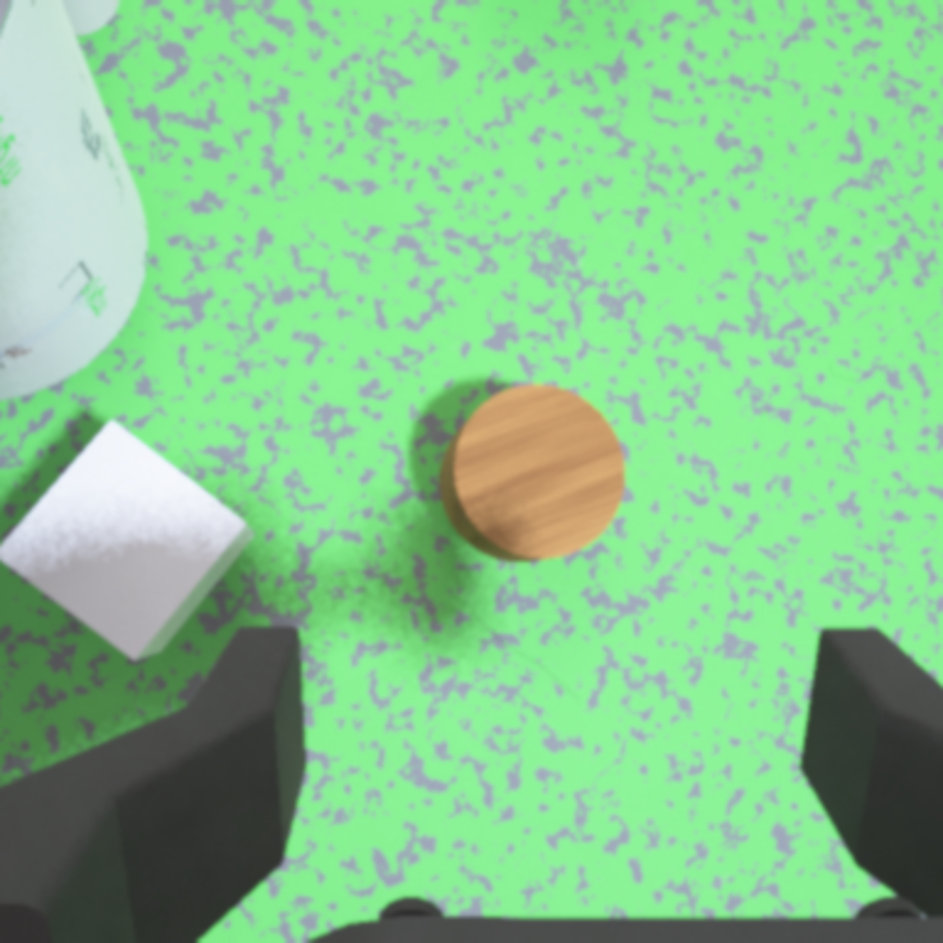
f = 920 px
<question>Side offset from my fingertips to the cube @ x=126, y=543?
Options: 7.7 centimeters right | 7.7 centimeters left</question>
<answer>7.7 centimeters left</answer>
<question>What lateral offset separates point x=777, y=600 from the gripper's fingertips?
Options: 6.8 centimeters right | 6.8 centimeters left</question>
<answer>6.8 centimeters right</answer>
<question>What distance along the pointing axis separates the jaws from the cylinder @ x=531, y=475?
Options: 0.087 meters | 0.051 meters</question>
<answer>0.087 meters</answer>
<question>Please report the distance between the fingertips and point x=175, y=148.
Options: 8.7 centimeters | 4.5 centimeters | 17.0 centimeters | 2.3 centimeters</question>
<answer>17.0 centimeters</answer>
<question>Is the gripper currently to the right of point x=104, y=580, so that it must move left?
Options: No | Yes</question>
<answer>Yes</answer>
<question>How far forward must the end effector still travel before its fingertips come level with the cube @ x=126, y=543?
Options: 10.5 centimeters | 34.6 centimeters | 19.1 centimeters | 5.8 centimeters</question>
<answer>5.8 centimeters</answer>
